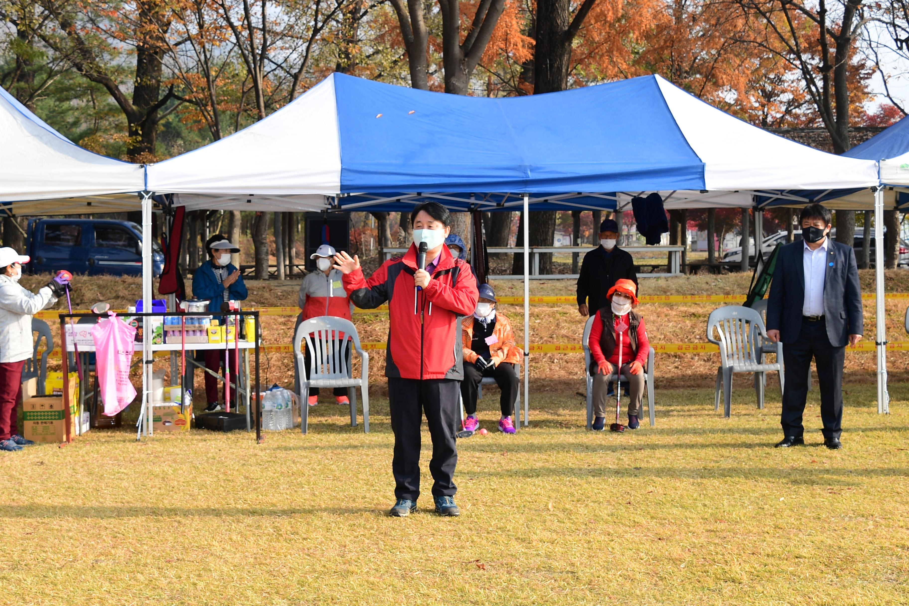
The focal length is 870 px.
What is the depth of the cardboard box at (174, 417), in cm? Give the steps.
Endpoints: (152, 417), (192, 417)
Real size ≈ 35.5 cm
Size in pixels = 192 - 152 = 40 px
Depth = focal length · real size / size in pixels = 870 · 35.5 / 40 = 772.1 cm
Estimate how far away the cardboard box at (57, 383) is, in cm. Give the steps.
Endpoints: (45, 384), (79, 384)
Real size ≈ 29.5 cm
Size in pixels = 79 - 45 = 34 px
Depth = focal length · real size / size in pixels = 870 · 29.5 / 34 = 754.9 cm
